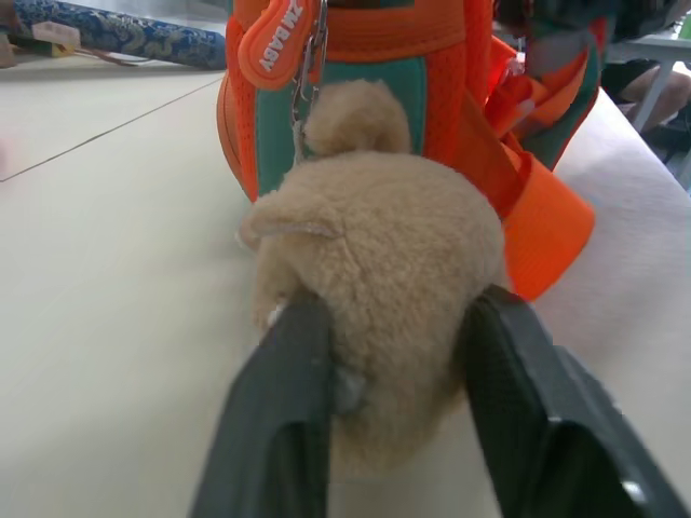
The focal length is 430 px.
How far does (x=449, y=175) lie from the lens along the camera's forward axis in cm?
9.1

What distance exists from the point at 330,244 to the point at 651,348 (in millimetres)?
147

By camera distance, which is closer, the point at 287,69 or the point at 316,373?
the point at 316,373

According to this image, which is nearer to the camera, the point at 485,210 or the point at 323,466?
the point at 323,466

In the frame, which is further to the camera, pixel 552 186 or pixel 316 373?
pixel 552 186

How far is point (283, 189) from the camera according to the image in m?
0.091

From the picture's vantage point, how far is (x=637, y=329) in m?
0.166

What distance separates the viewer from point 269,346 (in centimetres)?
6.8

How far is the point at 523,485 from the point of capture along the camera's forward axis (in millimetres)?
64

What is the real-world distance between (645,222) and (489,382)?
22.8 centimetres

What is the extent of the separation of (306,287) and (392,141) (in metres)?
0.043

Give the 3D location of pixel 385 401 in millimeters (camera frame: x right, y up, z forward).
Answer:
(7, -25, 76)

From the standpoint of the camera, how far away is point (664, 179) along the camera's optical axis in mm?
290

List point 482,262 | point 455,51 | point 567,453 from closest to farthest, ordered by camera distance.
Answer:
point 567,453 → point 482,262 → point 455,51

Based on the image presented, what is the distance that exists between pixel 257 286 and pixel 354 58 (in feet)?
0.228

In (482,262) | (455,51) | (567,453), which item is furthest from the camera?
(455,51)

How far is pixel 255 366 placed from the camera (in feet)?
0.215

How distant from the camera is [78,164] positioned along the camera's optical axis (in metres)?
0.246

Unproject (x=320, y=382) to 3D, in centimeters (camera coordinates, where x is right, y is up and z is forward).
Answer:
(-0.4, -1.8, 6.2)

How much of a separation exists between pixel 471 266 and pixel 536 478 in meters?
0.036

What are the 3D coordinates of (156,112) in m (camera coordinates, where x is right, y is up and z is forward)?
(-0.145, 0.114, 0.324)

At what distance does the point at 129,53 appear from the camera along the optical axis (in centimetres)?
42.7

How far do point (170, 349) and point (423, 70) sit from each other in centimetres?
11.8
